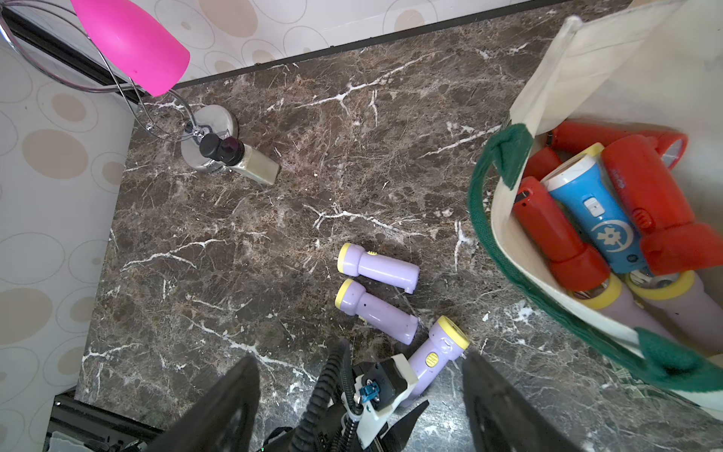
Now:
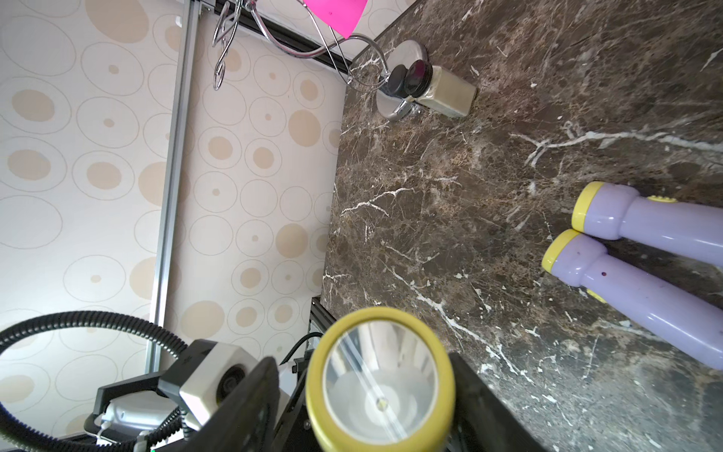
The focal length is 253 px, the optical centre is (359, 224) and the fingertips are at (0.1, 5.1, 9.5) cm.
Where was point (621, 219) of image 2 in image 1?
[358, 264]
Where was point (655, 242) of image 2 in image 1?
[371, 276]
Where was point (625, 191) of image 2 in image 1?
[358, 248]
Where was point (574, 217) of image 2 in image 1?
[338, 263]
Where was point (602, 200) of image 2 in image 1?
[350, 253]
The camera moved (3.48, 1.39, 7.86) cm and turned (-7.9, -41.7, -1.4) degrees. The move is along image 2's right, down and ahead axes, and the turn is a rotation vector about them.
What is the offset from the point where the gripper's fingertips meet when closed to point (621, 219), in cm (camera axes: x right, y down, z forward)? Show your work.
In image 1: (358, 264)
Lens distortion: small
Corrected for the turn = (358, 264) rotated by (7.9, 41.7, 1.4) degrees = (580, 237)
Parallax in x = 580 - 621 = -41 px
Pixels from centre = 580 - 359 = 221 px
Depth = (focal length * move right - pixels from centre * move ahead) / parallax = (253 * 3.48 - 221 * 7.86) / (-41) = (880.44 - 1737.06) / (-41) = -856.62 / (-41) = 20.9 cm
Right of the camera = (x - centre x) * depth / focal length = (621 - 359) * 20.9 / 253 = 21.6 cm
Down from the camera = (y - centre y) * depth / focal length = (219 - 224) * 20.9 / 253 = -0.4 cm
From the fingertips = (right, down, depth) - fingertips = (21.6, -0.4, 20.9) - (0.1, 5.1, 9.5) = (21.5, -5.5, 11.4) cm
Between the fingers? no
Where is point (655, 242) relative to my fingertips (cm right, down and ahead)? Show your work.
In image 1: (371, 276)
Lens distortion: small
Corrected for the turn = (371, 276) rotated by (7.9, 41.7, 1.4) degrees = (602, 255)
Parallax in x = 602 - 655 = -53 px
Pixels from centre = 602 - 359 = 243 px
Depth = (focal length * move right - pixels from centre * move ahead) / parallax = (253 * 3.48 - 243 * 7.86) / (-53) = (880.44 - 1909.98) / (-53) = -1029.54 / (-53) = 19.4 cm
Right of the camera = (x - centre x) * depth / focal length = (655 - 359) * 19.4 / 253 = 22.7 cm
Down from the camera = (y - centre y) * depth / focal length = (242 - 224) * 19.4 / 253 = 1.4 cm
From the fingertips = (right, down, depth) - fingertips = (22.7, 1.4, 19.4) - (0.1, 5.1, 9.5) = (22.6, -3.7, 9.9) cm
Between the fingers? no
